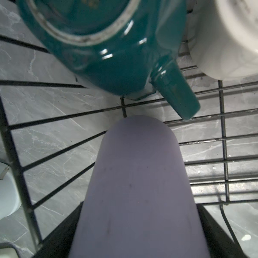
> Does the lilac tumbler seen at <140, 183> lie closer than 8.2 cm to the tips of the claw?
Yes
